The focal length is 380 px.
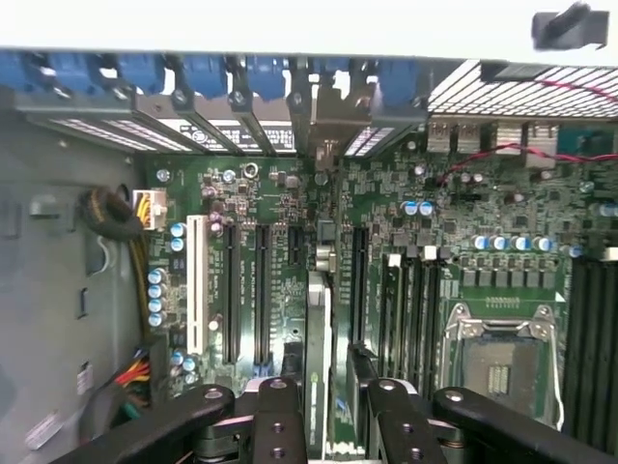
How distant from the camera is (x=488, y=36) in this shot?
3.53 inches

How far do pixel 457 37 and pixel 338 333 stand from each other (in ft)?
0.628

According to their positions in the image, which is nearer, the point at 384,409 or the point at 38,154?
the point at 384,409

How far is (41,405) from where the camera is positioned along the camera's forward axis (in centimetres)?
15.9

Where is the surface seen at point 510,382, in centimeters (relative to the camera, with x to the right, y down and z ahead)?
(13.4, 9.7, 25.0)

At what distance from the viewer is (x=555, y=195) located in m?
0.242

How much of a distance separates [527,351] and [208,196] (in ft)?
0.756

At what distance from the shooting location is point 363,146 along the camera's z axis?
19.3 cm

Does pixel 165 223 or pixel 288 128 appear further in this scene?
pixel 165 223

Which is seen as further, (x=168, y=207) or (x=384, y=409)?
(x=168, y=207)

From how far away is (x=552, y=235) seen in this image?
24.4 cm

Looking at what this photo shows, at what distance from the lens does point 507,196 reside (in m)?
0.240

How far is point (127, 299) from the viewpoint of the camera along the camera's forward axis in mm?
231

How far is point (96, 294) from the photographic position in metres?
0.199

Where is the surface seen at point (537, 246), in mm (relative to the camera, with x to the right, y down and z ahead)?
(146, 6, 240)

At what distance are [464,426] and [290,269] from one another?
6.43 inches

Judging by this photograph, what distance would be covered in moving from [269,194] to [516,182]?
15.8cm
